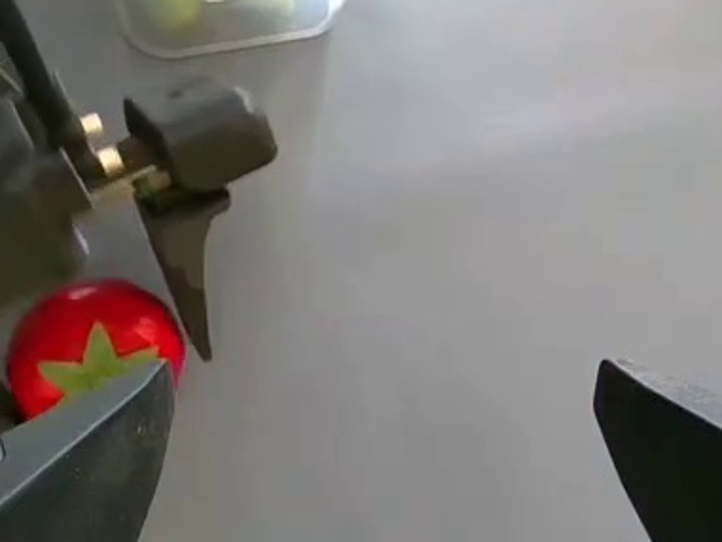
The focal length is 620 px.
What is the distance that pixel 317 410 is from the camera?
30.2cm

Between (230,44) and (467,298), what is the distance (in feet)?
0.64

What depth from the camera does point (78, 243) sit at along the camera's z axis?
0.508 feet

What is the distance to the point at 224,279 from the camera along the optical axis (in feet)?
1.01

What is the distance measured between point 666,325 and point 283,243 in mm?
232

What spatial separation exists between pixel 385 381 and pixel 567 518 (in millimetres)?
121

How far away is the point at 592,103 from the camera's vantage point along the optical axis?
40.1 cm

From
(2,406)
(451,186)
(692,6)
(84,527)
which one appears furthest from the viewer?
(692,6)

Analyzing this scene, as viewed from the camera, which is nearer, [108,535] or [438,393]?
[108,535]

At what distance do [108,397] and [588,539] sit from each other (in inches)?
12.07

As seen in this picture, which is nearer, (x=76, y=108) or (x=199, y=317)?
(x=199, y=317)

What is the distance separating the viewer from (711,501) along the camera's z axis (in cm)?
7.9

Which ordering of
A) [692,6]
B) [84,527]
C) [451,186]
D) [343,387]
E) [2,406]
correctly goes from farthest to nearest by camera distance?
[692,6]
[451,186]
[343,387]
[2,406]
[84,527]

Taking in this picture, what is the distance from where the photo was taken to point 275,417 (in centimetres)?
29.5

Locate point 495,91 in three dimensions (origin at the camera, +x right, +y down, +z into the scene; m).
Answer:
(0.083, -0.111, 0.385)

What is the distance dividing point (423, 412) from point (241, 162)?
0.17 metres

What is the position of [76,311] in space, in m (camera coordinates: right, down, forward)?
(-0.107, 0.015, 0.226)

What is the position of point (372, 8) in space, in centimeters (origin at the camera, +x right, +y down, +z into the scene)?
(0.7, -16.1, 38.1)

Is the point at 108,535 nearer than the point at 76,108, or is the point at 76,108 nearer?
the point at 108,535

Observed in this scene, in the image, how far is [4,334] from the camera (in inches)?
10.86

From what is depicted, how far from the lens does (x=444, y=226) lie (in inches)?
13.73

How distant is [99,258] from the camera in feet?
0.97

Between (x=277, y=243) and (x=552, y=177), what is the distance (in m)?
0.17
